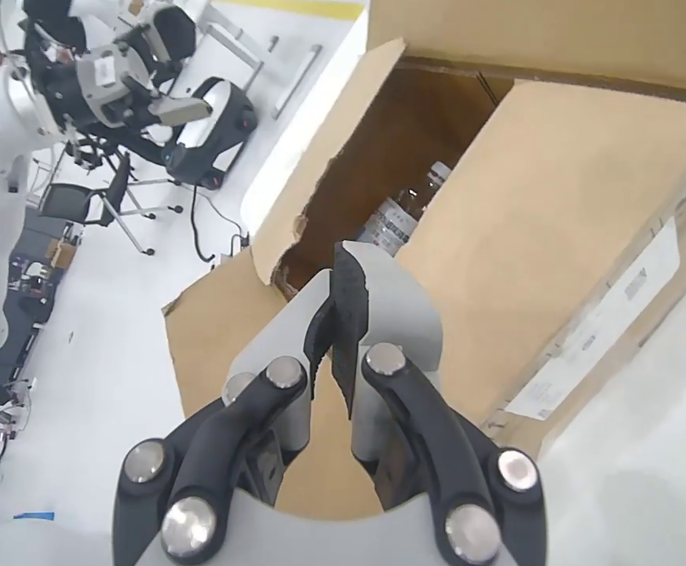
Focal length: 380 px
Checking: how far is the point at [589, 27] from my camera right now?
189 millimetres, roughly.
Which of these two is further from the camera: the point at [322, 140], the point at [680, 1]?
The point at [322, 140] is deeper.
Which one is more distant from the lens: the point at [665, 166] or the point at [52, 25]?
The point at [52, 25] lies farther out.
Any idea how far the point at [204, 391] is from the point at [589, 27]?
Looks like 353 millimetres.
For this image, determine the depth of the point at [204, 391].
I'd say 304 millimetres.
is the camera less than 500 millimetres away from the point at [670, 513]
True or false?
True.
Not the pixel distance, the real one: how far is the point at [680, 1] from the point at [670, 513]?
Straight line: 306 millimetres.
